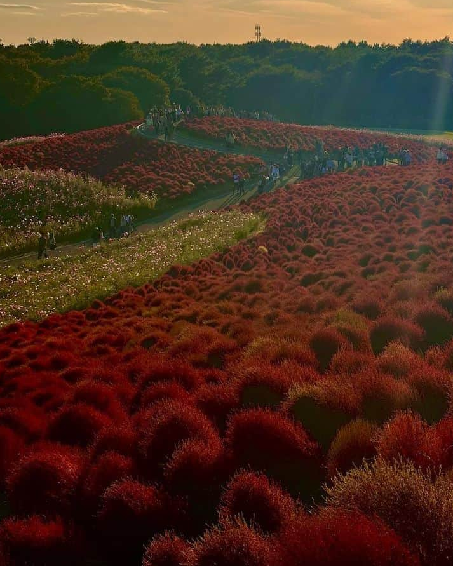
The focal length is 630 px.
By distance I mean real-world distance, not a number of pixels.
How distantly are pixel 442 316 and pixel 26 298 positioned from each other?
1656cm

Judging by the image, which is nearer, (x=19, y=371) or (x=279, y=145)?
(x=19, y=371)

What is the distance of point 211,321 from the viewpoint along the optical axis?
14527mm

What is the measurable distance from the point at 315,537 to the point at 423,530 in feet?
2.57

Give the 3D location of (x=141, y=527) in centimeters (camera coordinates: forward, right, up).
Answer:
(602, -79, -225)

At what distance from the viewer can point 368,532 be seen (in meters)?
4.44

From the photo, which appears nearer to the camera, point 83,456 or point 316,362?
point 83,456

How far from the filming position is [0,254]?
107ft

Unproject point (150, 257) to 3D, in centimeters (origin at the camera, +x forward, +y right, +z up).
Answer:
(2710, -328, 110)

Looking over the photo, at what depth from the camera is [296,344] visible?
972 cm

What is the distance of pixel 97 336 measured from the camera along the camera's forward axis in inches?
584

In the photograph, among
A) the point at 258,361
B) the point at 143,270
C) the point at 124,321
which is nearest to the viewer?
the point at 258,361

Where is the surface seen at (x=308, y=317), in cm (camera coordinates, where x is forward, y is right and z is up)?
(1274, 162, -67)

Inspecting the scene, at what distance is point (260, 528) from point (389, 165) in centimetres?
3504

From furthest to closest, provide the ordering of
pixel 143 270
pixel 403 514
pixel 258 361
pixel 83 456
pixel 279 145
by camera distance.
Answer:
pixel 279 145
pixel 143 270
pixel 258 361
pixel 83 456
pixel 403 514

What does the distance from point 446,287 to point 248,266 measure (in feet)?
33.7

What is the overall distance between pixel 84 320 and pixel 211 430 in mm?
11567

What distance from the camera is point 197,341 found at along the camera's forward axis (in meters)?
11.8

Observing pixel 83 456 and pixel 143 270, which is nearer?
pixel 83 456

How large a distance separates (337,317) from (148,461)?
5318mm

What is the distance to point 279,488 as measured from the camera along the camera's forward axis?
601 cm

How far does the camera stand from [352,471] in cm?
563

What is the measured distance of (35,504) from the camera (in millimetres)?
6656
